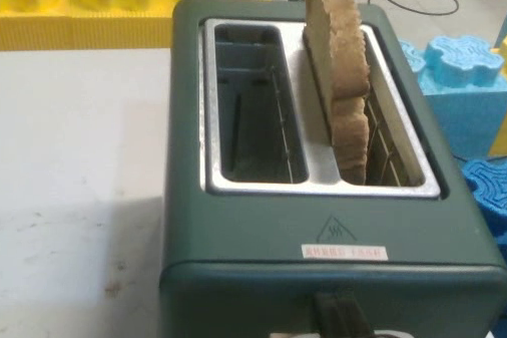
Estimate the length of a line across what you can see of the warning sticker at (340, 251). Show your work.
True size: about 3.0 cm
Opposite edges: (301, 250), (387, 253)
Size in the image = sqrt((387 - 301)^2 + (253 - 250)^2) = 86 px
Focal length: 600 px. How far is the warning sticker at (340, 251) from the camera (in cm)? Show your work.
Distance from the camera = focal length * true size / size in the image = 600 * 3.0 / 86 = 20.9 cm
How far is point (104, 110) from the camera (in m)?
0.532
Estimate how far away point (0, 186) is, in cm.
45.5
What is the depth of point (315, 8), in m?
0.277
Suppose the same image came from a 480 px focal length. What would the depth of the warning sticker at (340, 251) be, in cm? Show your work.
Distance from the camera = focal length * true size / size in the image = 480 * 3.0 / 86 = 16.7 cm
